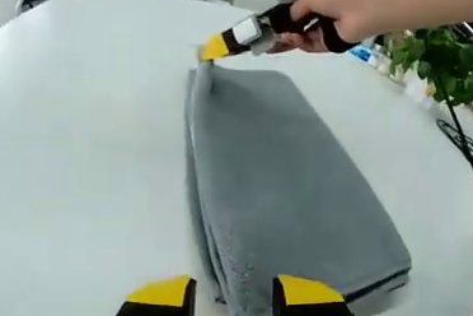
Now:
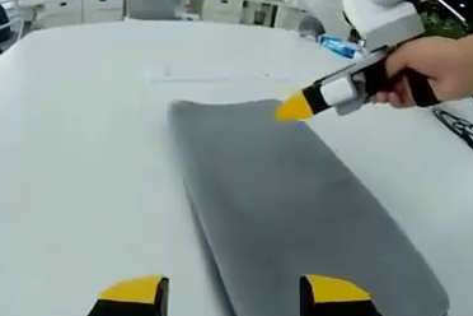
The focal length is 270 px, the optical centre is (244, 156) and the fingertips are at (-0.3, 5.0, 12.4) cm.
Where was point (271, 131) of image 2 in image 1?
[279, 110]
